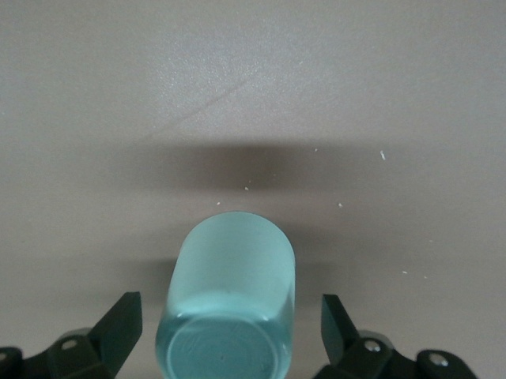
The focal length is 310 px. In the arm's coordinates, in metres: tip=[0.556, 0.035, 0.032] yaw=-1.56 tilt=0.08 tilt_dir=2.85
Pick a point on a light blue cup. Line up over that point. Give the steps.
Light blue cup: at (225, 328)
Where the gripper would land: (234, 301)
Offset right in the picture ≈ 0.000 m
Offset up in the picture ≈ 0.016 m (measured parallel to the ground, though from here the point appears below the landing spot)
Picture right, in the arm's axes = (cos(yaw), sin(yaw)) = (cos(-1.56), sin(-1.56)) = (0.011, -1.000)
Picture up, in the arm's axes = (-sin(yaw), cos(yaw)) = (1.000, 0.011)
Move = offset right × picture right + offset up × picture up = 0.000 × (0.011, -1.000) + 0.016 × (1.000, 0.011) = (0.016, 0.000) m
Target = tip + move = (0.556, 0.035) + (0.016, 0.000) = (0.572, 0.035) m
Distance to move = √(0.016² + 0.000²) = 0.016 m
Lined up before moving (within 0.02 m)? 0.016 < 0.02, so yes
